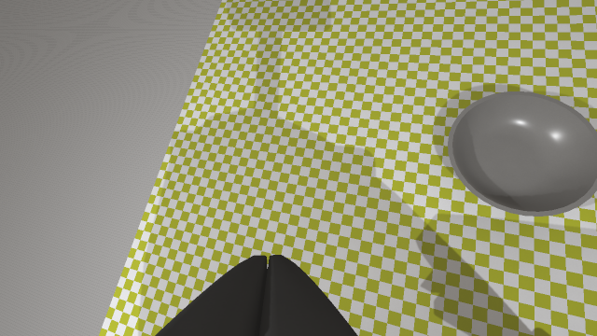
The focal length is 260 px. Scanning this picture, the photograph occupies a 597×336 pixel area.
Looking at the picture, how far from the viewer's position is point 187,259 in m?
0.229

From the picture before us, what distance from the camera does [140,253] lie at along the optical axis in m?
0.241

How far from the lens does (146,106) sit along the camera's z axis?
118.3 centimetres

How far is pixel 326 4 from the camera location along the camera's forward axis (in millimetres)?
279

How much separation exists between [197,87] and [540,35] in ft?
1.048

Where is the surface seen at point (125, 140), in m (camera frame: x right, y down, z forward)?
(-0.761, -0.121, 1.152)

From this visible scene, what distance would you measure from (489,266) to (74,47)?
1.994 meters

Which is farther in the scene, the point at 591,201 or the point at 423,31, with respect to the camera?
the point at 423,31

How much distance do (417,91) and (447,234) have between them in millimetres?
120

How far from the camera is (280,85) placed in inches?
10.30

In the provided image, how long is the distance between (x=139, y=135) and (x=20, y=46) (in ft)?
3.928

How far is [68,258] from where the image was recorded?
40.78 inches

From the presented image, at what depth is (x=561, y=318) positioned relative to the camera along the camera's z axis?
0.162 metres

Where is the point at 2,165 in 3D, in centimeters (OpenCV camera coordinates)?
(-145.1, -1.1, 128.3)

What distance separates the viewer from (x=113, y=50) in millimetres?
1353

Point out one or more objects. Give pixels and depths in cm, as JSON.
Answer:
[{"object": "bowl", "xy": [525, 153], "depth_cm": 19.0}]

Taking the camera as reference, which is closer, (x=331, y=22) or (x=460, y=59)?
(x=460, y=59)

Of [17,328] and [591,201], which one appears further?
[17,328]
